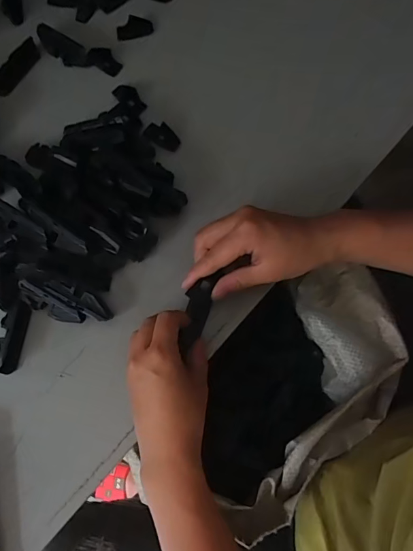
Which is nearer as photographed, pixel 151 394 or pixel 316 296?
pixel 151 394

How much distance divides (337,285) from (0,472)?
1.347 feet

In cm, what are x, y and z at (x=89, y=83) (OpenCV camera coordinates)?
(-14.0, -21.3, 49.7)

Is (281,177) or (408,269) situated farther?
(281,177)

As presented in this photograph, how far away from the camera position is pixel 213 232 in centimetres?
38.2

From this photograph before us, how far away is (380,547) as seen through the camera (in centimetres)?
30.6

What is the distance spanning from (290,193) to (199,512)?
1.109 ft

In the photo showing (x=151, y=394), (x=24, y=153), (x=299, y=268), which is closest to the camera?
(x=151, y=394)

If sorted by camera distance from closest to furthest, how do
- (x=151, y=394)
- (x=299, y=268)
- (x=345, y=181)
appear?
(x=151, y=394)
(x=299, y=268)
(x=345, y=181)

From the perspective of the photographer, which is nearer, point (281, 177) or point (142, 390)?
point (142, 390)

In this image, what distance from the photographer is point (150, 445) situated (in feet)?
0.967

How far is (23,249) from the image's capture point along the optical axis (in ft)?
1.292

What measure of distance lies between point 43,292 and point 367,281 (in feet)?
1.134

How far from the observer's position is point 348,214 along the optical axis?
1.300ft

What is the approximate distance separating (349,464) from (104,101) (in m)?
0.468

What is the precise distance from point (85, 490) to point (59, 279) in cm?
20.0

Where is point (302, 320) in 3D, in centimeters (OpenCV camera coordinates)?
(11.9, 6.6, 56.6)

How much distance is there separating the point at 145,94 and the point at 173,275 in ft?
0.717

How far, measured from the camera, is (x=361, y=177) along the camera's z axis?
51.1 cm

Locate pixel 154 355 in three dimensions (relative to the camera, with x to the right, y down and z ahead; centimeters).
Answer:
(-4.2, 6.6, 31.5)

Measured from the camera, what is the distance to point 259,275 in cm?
38.1

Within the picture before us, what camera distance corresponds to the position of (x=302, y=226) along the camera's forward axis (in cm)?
38.3

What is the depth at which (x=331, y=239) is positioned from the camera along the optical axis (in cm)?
37.8
